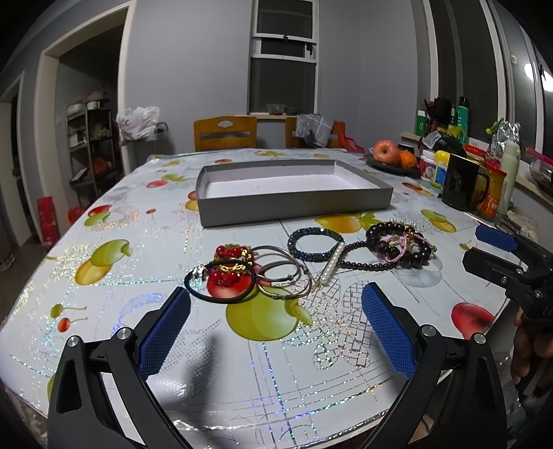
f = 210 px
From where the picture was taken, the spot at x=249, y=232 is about 24 centimeters away.
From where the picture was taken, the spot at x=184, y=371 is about 10 centimeters away.
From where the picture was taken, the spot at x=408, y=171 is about 53 centimeters away.
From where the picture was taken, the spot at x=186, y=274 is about 18 centimeters away.
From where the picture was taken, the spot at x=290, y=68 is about 128 centimeters away.
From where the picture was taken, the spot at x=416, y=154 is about 97 centimeters away.
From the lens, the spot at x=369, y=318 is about 10 centimeters away.
